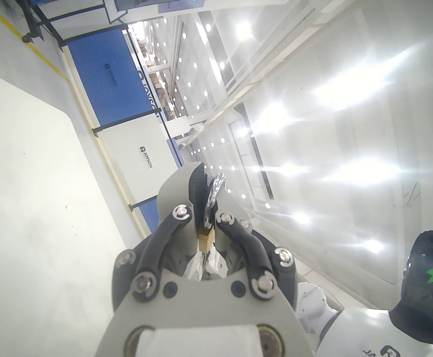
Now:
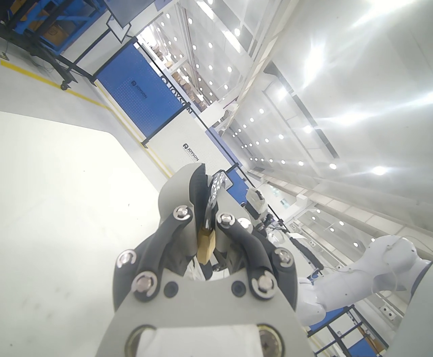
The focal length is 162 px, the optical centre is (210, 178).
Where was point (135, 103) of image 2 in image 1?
[100, 86]
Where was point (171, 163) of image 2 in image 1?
[120, 161]
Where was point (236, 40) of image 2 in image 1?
[219, 72]
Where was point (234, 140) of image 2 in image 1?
[191, 157]
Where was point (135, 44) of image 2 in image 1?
[124, 30]
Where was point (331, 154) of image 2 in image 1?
[268, 195]
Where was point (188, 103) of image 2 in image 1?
[159, 109]
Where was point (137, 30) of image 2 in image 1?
[131, 20]
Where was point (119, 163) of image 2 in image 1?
[69, 153]
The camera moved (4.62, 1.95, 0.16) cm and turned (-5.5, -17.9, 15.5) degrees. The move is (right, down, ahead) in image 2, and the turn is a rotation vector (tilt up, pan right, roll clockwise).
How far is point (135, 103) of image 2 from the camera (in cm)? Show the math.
In image 1: (100, 86)
Lens distortion: too large to triangulate
Estimated depth: about 289.6 cm
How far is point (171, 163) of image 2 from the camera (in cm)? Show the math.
In image 1: (120, 161)
Lens distortion: small
Without the rotation = (120, 161) rotated by (5.5, 17.9, -15.5) degrees = (174, 164)
Shift in x = 174 - 171 = 3 px, too small to triangulate
Estimated depth: about 307.8 cm
